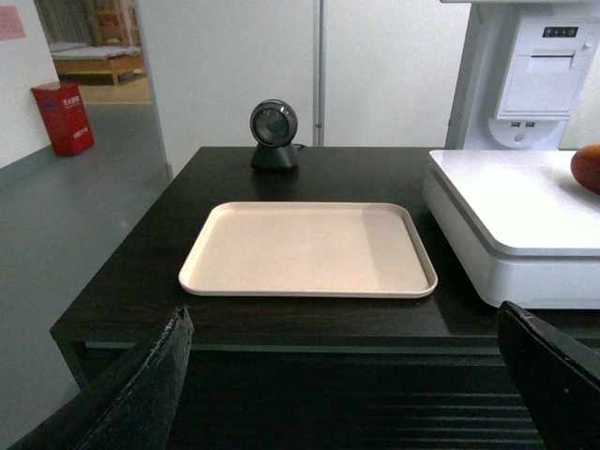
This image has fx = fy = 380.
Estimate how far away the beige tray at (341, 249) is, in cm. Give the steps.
Physical size ~ 30.3 cm
Opposite edges: (193, 247), (425, 251)
Size in pixels = sqrt((425 - 193)**2 + (251 - 247)**2) = 232 px
Depth = focal length * physical size / size in pixels = 380 * 30.3 / 232 = 49.6 cm
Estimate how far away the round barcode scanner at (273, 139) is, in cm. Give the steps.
Physical size ~ 13.6 cm
Opposite edges: (273, 99), (274, 171)
Size in pixels = sqrt((274 - 273)**2 + (171 - 99)**2) = 72 px
Depth = focal length * physical size / size in pixels = 380 * 13.6 / 72 = 71.8 cm
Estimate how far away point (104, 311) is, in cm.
41.3
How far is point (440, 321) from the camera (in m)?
0.396
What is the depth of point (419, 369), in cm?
38.6
